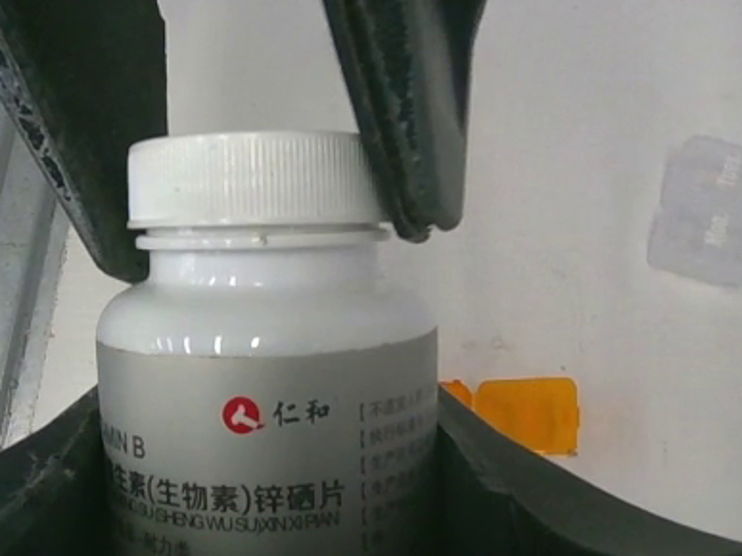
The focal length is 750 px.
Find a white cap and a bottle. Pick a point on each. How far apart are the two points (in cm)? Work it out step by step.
White cap: pixel (223, 179), depth ≈ 9.3 cm
Bottle: pixel (269, 372), depth ≈ 9.0 cm
Gap in the image plane ≈ 2.5 cm
Depth gap = 9.3 - 9.0 = 0.3 cm
Distance = √(gap in the image plane² + depth gap²) = √(2.5² + 0.3²) = 2.5 cm
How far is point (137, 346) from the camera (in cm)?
9.6
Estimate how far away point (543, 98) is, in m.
0.355
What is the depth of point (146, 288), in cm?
10.4
